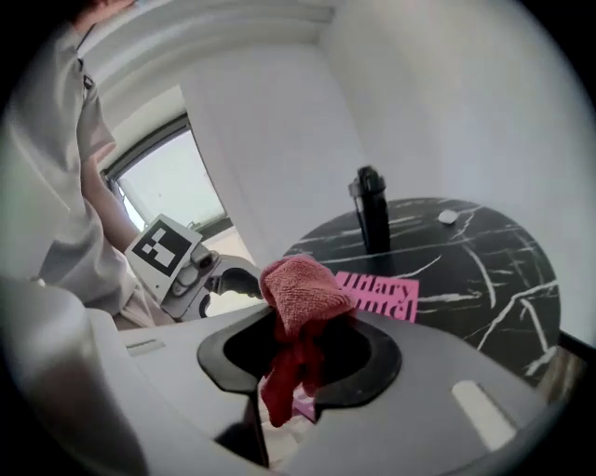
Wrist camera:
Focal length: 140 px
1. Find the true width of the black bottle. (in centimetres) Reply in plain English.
The real-world width of the black bottle is close to 7.6 cm.
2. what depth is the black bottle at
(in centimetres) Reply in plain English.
The estimated depth of the black bottle from the camera is 30.1 cm.
